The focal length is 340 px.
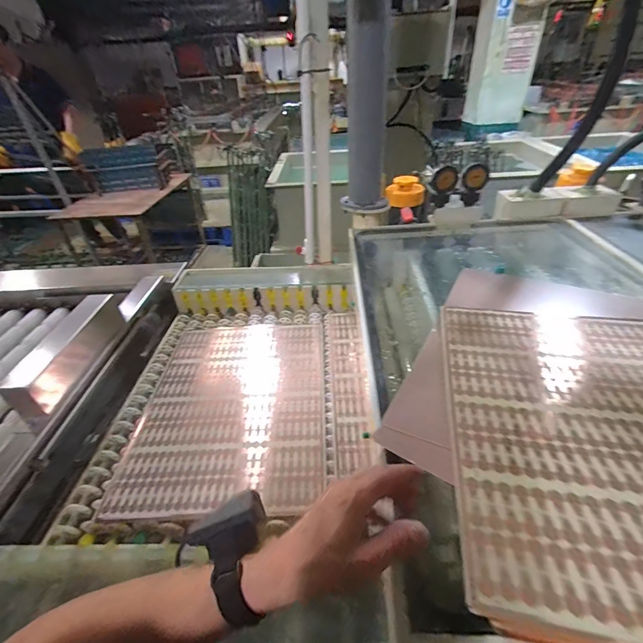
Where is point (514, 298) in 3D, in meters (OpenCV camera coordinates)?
(0.395, -0.048, 0.704)

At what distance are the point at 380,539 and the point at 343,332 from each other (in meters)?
0.665

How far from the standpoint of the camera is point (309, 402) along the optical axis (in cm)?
75.5

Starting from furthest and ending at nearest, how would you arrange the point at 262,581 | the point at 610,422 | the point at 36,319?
the point at 36,319 > the point at 610,422 > the point at 262,581

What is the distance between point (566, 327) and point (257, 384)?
0.632m

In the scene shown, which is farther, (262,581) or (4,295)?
(4,295)

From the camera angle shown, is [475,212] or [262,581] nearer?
[262,581]

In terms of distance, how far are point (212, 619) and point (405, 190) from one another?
1.268m

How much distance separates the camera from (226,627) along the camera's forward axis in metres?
0.298

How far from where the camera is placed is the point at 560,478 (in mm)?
364

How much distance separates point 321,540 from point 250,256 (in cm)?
264.2

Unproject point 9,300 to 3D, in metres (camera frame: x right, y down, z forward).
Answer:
(-0.948, -0.063, 1.045)

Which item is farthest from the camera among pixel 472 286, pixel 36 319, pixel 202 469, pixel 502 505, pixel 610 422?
pixel 36 319

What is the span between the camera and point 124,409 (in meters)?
0.763

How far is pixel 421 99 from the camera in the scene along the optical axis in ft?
5.937

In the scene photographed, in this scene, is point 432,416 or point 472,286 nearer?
point 432,416

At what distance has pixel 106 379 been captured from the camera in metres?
0.790

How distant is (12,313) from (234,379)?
0.799 metres

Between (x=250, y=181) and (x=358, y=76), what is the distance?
157.8 centimetres

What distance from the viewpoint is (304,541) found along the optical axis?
301mm

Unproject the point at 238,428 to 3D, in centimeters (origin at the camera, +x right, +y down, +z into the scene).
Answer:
(-17.1, 21.9, 70.5)

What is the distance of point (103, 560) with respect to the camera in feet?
1.605

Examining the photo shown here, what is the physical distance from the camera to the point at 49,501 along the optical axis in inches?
26.15
